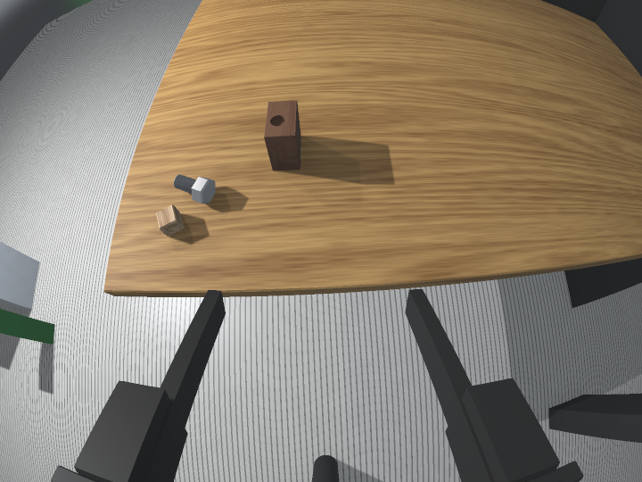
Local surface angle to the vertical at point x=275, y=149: 0 degrees
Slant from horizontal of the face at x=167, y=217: 0 degrees
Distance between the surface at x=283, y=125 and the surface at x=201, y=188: 126 millimetres
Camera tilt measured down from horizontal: 68 degrees
